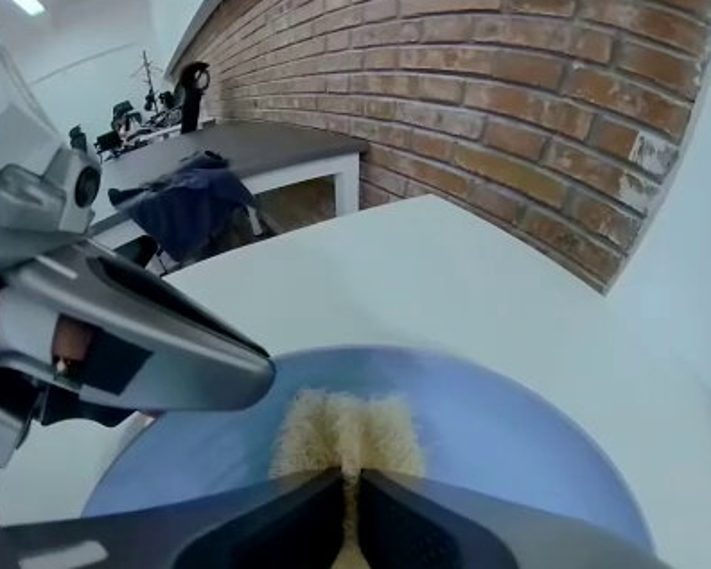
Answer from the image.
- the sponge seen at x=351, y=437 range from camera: 10.7 centimetres
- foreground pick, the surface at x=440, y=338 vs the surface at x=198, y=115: the surface at x=440, y=338
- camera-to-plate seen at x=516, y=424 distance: 10.7 centimetres
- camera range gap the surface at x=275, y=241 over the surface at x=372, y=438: 17.0 centimetres
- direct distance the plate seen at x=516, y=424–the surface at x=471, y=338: 7.9 centimetres
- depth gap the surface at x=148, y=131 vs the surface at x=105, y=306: 193.2 centimetres
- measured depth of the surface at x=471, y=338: 18.1 centimetres
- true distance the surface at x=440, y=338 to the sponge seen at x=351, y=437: 10.1 centimetres
